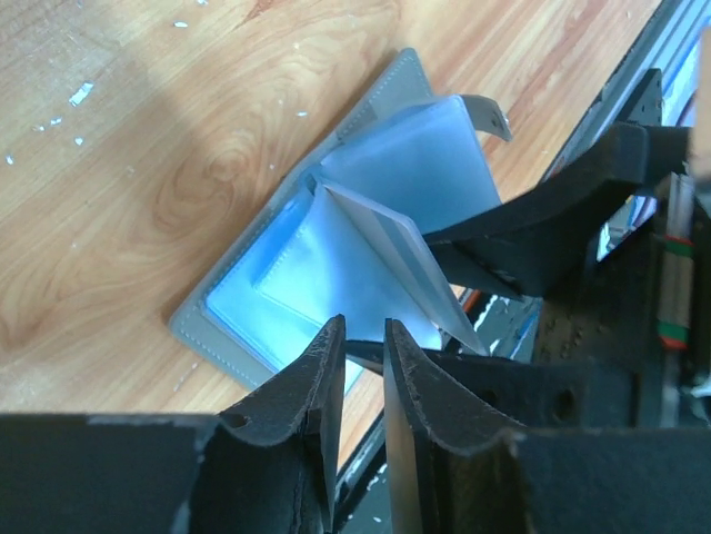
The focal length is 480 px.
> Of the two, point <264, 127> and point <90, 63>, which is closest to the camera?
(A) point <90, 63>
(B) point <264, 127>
(A) point <90, 63>
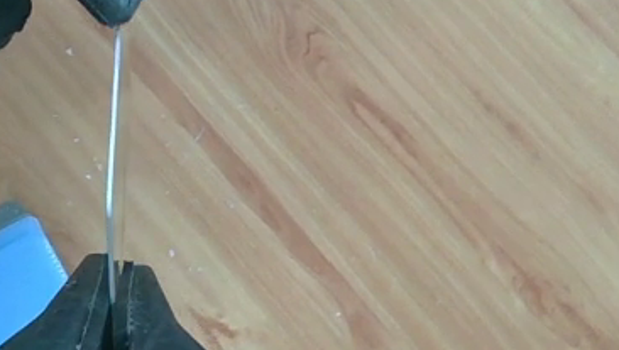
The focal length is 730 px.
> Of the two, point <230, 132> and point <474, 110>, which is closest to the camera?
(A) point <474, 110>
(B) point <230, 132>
(B) point <230, 132>
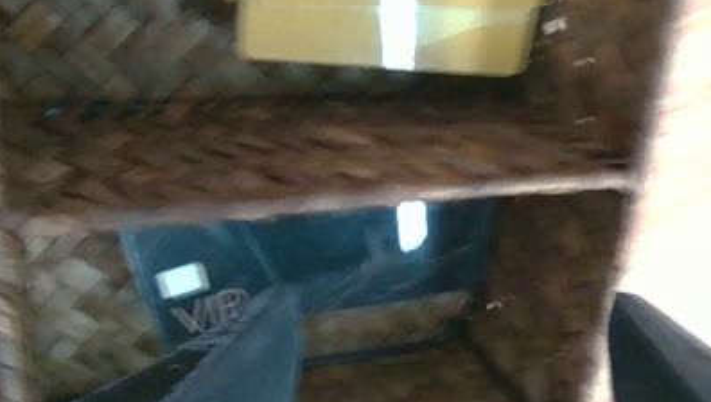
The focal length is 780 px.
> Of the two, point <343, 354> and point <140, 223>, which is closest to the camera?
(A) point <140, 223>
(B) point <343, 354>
(A) point <140, 223>
